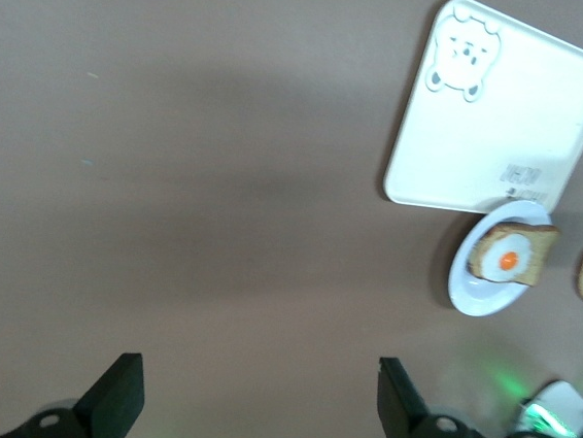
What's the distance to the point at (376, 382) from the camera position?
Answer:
Around 0.720 meters
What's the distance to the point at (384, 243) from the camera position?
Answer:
Around 0.601 meters
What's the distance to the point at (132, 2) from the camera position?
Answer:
Around 0.367 meters
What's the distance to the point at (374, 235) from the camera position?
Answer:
Around 0.587 meters
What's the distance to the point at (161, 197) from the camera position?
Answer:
Around 0.444 meters
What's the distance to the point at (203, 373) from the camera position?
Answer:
Around 0.558 meters
